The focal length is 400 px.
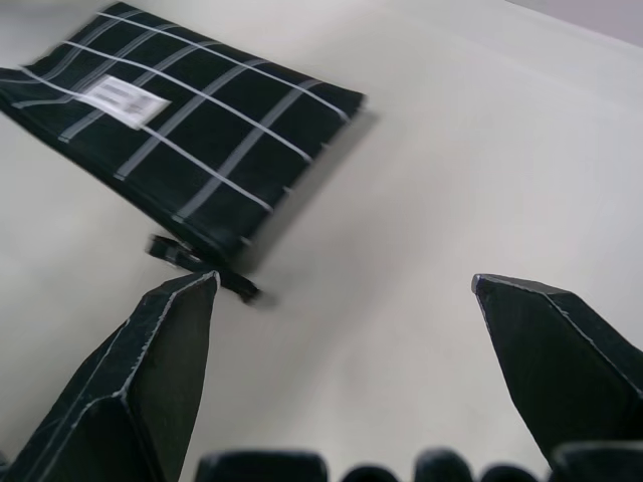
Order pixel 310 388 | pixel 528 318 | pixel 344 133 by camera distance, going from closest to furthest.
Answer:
pixel 528 318
pixel 310 388
pixel 344 133

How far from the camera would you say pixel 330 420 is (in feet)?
0.532

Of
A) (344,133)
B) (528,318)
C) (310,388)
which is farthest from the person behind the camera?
(344,133)

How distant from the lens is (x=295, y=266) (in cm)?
19.5

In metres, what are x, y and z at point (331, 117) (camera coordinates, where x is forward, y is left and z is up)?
(0.232, -0.009, 0.072)

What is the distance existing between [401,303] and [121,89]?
0.212m

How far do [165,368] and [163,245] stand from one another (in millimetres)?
144

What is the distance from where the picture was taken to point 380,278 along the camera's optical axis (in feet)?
0.633

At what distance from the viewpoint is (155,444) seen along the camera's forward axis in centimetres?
6.0

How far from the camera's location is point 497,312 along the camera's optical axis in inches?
3.56

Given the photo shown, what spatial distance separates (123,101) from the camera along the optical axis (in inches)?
9.41

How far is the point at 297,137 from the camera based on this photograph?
0.733 ft

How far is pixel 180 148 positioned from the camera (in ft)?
0.718

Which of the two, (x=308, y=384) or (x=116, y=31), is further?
(x=116, y=31)

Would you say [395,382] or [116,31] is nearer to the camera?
[395,382]

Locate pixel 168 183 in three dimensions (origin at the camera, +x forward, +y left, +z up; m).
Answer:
(0.208, 0.078, 0.030)

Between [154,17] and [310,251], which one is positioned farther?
[154,17]

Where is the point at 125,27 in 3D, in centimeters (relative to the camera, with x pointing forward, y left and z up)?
(27.9, 13.6, 15.2)

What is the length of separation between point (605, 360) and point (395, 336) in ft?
0.396

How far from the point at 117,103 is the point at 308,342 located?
18.5 cm

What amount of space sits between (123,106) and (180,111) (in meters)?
0.037

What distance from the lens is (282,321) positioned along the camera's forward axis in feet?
0.601

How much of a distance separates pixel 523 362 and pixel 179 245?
0.543ft
